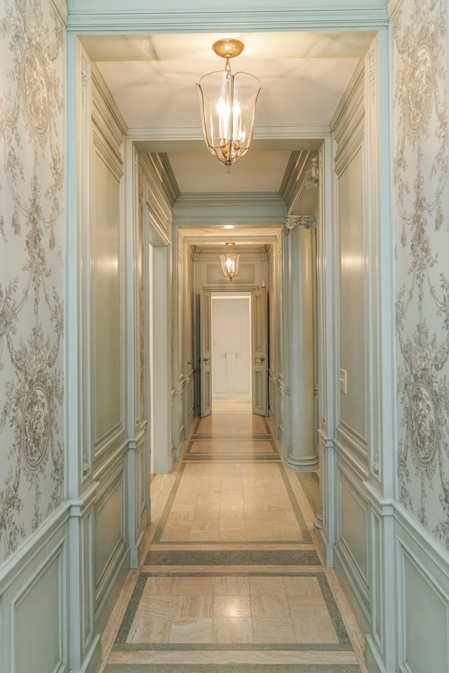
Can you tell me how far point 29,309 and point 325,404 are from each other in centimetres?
208

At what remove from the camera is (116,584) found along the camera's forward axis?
2.61 metres

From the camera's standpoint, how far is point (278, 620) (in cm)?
243

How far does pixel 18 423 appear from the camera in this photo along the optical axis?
56.2 inches

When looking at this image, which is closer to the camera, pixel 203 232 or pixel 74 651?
pixel 74 651

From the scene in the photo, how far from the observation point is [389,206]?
1938mm

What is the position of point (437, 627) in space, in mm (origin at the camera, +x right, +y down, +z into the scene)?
(689, 943, 1483)

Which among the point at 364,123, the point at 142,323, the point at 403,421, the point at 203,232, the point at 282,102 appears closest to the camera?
the point at 403,421

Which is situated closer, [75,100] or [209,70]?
[75,100]

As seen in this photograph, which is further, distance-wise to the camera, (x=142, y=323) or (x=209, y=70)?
(x=142, y=323)

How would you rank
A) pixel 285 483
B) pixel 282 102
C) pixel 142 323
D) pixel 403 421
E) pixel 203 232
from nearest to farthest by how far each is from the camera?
pixel 403 421, pixel 282 102, pixel 142 323, pixel 285 483, pixel 203 232

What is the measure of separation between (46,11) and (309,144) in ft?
6.25

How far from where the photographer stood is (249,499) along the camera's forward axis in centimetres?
417

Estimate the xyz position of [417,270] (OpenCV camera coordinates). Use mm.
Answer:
(692, -237, 1641)

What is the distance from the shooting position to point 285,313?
5.50 m

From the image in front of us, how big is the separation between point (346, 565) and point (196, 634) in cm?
93

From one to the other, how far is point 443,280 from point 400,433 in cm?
70

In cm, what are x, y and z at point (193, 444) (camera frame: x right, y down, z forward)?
(-42, 147, 624)

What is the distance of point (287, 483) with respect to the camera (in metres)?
4.62

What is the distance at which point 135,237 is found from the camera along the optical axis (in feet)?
10.2

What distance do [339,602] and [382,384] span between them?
1.45 metres

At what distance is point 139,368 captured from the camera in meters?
3.19

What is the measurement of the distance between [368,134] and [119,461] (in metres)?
2.22
